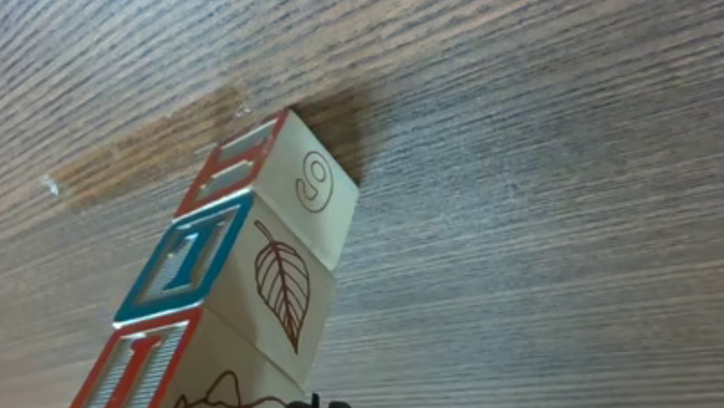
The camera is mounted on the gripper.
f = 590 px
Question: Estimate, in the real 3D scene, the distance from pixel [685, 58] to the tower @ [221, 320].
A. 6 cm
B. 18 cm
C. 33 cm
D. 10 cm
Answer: D

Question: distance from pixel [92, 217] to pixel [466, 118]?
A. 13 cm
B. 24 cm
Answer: A

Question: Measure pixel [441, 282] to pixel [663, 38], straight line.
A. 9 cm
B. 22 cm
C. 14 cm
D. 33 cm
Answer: A

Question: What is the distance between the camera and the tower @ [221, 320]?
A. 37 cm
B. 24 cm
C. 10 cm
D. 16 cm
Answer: C

